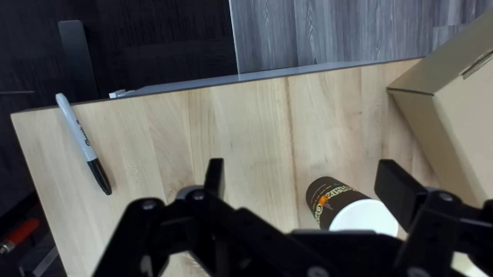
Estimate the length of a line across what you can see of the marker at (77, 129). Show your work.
Physical span ≈ 13.6 cm
Edges: (59, 93), (109, 194)
Span in pixels = √((109 − 59)² + (194 − 93)²) = 113 px
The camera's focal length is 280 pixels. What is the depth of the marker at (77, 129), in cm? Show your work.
Distance = focal length × physical span ÷ span in pixels = 280 × 13.6 ÷ 113 = 33.7 cm
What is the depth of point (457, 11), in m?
1.373
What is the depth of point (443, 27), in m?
1.380
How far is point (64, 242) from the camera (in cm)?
38.2
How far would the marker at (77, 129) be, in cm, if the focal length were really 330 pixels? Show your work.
Distance = focal length × physical span ÷ span in pixels = 330 × 13.6 ÷ 113 = 39.7 cm
